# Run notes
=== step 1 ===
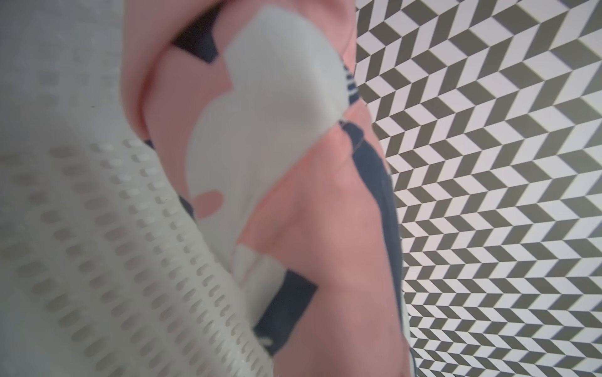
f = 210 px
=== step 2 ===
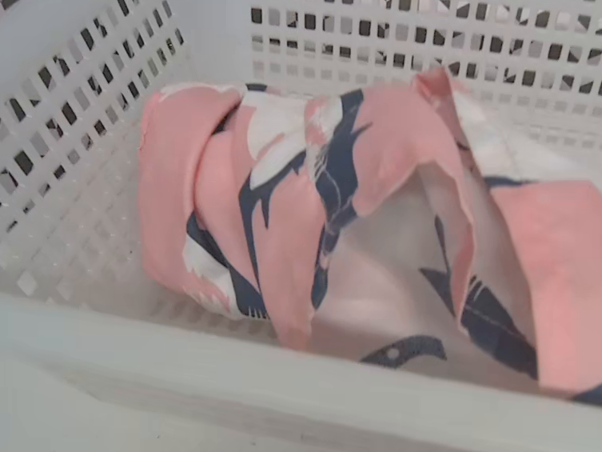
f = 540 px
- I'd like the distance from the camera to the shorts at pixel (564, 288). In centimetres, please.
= 14.6
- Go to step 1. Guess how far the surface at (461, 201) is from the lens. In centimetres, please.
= 34.1
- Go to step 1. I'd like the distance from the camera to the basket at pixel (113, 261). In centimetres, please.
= 14.1
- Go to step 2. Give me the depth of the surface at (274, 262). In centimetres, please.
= 20.6
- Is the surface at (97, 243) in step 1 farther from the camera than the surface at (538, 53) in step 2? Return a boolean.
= false
